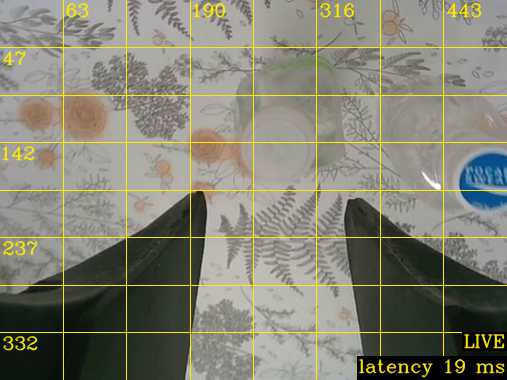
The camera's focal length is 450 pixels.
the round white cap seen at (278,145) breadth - 0.03 m
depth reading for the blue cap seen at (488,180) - 0.18 m
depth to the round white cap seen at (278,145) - 0.19 m
